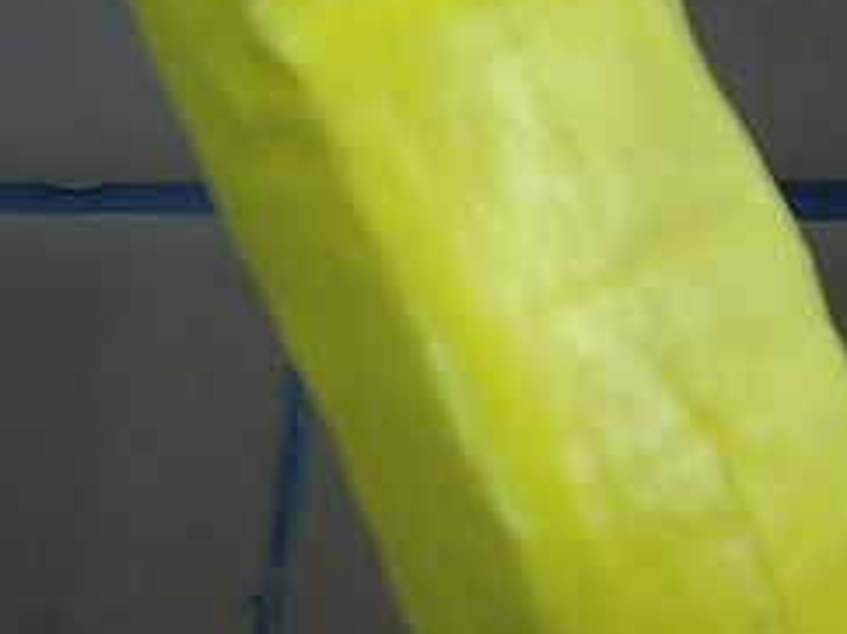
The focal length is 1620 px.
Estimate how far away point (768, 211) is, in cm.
14.0
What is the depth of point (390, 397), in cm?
13.0
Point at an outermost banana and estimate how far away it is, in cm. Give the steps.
Position in the image: (516, 232)
Edge pixels: (260, 283), (710, 80)
Size in pixels = √((710 − 260)² + (283 − 80)²) = 494 px
Real size ≈ 4.2 cm
Depth = focal length × real size ÷ size in pixels = 1620 × 4.2 ÷ 494 = 13.8 cm
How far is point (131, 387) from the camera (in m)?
0.488
